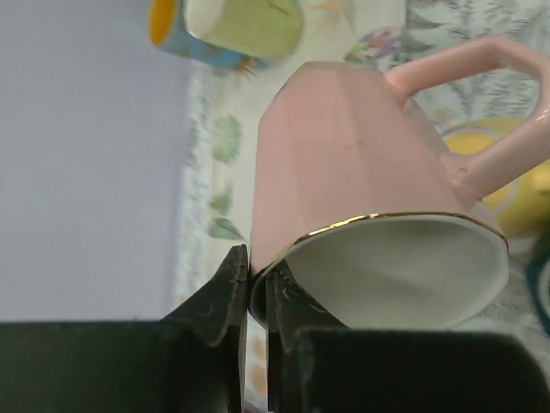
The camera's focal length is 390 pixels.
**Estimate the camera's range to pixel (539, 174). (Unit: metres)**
0.202 metres from the camera.

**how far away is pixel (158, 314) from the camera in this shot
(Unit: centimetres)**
Looks like 68.6 centimetres.

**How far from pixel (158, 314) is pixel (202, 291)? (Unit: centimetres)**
Around 64.1 centimetres, point to point.

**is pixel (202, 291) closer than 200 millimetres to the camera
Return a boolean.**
true

